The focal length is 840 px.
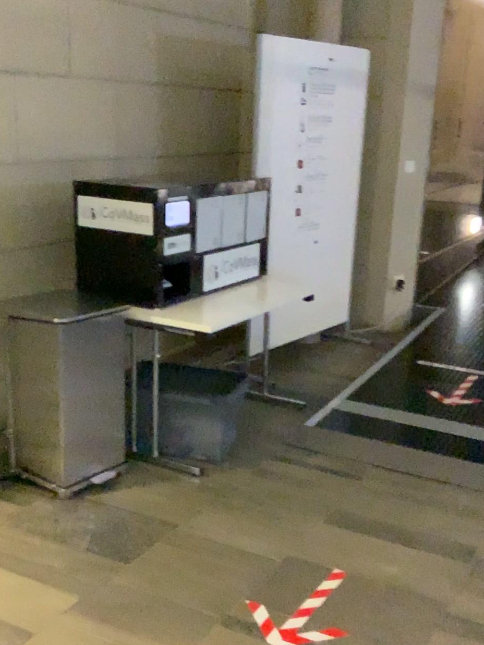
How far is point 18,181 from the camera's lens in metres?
3.97

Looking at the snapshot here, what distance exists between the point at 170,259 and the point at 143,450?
2.94 ft

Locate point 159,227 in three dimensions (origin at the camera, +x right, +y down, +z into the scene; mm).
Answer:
(-353, -403, 3620)

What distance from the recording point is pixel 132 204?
12.2ft

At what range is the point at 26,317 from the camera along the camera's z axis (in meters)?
3.38

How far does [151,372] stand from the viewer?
3.95 meters

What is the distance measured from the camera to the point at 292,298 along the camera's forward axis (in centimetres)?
495

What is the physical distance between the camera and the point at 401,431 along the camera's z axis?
416cm

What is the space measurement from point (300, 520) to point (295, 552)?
25 cm

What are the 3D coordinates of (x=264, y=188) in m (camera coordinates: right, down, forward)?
(0.12, -0.72, 4.56)

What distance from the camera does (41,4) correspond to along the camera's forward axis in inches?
156

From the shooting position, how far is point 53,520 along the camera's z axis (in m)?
3.21

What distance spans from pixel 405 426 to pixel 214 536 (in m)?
1.45

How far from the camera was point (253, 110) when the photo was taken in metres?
4.93

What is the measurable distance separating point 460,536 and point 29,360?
6.06 ft

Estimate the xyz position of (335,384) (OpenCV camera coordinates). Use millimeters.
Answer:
(527, 349, 4705)

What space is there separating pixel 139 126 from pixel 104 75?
1.36 feet
